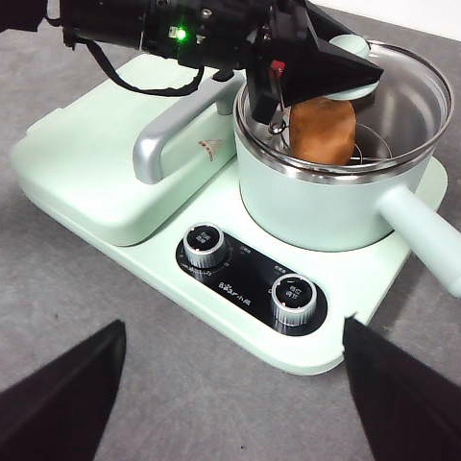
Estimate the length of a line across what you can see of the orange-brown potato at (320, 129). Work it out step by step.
Actual span ≈ 5.2 cm
Endpoints: (289, 127), (355, 132)
Span in pixels = √((355 - 289)² + (132 - 127)²) = 66 px
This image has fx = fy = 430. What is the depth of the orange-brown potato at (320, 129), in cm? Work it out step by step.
Depth = focal length × actual span / span in pixels = 430 × 5.2 / 66 = 33.9 cm
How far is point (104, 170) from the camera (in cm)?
38.3
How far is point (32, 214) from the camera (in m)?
0.47
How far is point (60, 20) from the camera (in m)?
0.27
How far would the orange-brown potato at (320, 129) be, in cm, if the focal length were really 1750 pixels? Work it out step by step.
Depth = focal length × actual span / span in pixels = 1750 × 5.2 / 66 = 137.9 cm
